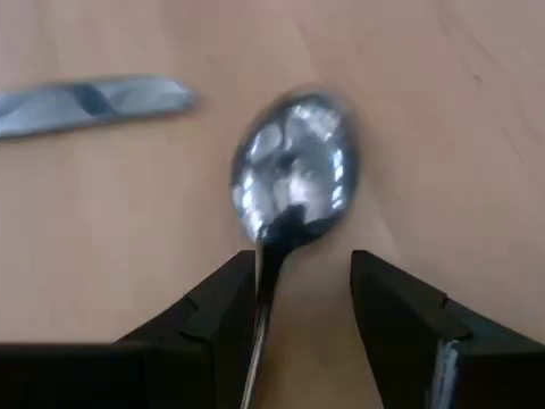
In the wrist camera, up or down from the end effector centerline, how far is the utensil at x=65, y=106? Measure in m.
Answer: up 0.042
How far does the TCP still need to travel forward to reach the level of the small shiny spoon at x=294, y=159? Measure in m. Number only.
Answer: 0.014
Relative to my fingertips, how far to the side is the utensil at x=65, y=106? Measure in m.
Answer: left 0.089
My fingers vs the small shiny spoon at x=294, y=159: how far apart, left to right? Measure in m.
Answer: left 0.004
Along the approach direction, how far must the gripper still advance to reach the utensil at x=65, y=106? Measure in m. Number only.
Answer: 0.046
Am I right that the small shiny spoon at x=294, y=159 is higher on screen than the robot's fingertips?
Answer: yes
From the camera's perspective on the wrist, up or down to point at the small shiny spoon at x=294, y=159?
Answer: up
